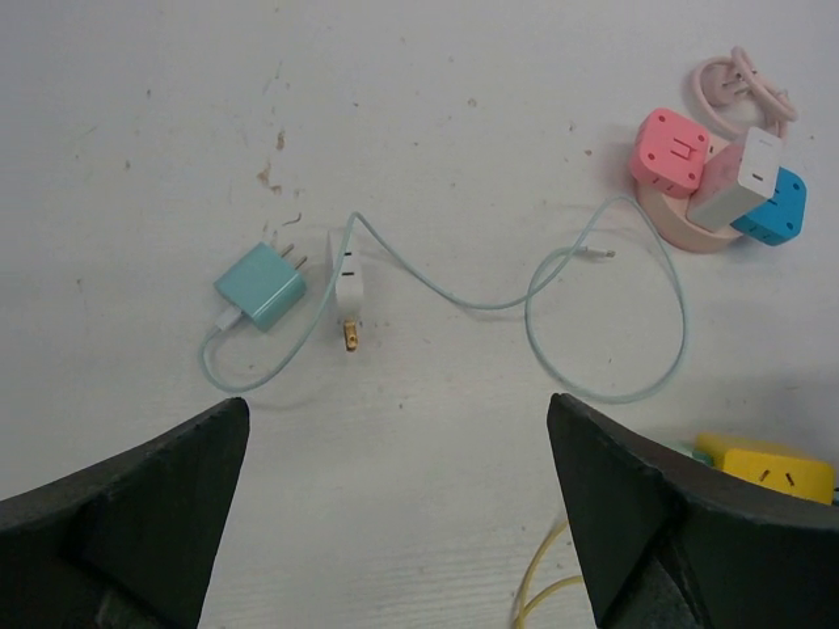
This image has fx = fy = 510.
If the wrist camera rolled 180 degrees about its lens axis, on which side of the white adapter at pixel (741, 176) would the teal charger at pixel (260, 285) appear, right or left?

Right.

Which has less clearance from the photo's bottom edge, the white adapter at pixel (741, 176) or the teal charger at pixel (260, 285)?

The teal charger.

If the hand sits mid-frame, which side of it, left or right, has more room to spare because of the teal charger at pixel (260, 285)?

Right.

